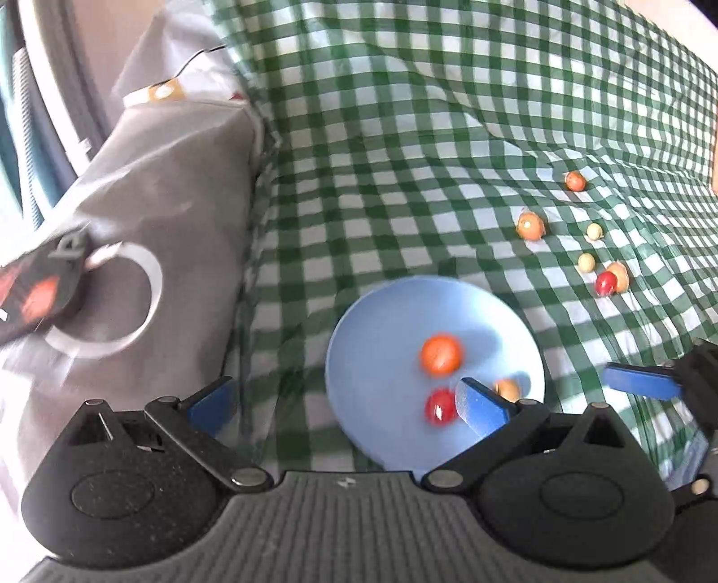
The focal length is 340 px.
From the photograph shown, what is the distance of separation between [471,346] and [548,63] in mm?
609

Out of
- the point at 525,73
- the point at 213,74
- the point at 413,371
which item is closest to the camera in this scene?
the point at 413,371

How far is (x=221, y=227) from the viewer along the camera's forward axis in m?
0.29

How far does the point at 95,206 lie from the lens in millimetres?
199

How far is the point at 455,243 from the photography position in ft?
1.32

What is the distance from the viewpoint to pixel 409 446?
0.798ft

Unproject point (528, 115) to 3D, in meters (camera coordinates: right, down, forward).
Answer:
(0.354, -0.363, 0.519)

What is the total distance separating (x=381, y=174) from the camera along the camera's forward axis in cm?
49.3

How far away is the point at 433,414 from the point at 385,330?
0.10 m

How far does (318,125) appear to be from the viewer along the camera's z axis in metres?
0.51

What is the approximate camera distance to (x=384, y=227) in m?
0.42

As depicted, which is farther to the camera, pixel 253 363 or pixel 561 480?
pixel 253 363

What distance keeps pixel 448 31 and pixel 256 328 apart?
0.58 metres

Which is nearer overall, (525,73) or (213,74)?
(213,74)

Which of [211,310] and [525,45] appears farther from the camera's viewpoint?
[525,45]

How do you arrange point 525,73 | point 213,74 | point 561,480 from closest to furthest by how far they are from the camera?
1. point 561,480
2. point 213,74
3. point 525,73

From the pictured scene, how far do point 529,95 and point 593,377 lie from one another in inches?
21.34

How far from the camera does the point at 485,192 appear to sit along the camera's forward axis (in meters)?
0.45

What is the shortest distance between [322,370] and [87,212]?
24.2 cm

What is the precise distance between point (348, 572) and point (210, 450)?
4.5 cm

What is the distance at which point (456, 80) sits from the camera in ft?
1.59

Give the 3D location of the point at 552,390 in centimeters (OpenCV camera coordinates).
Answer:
(19.7, 8.9, 27.3)

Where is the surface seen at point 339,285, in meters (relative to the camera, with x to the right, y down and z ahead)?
(-0.011, -0.014, 0.359)
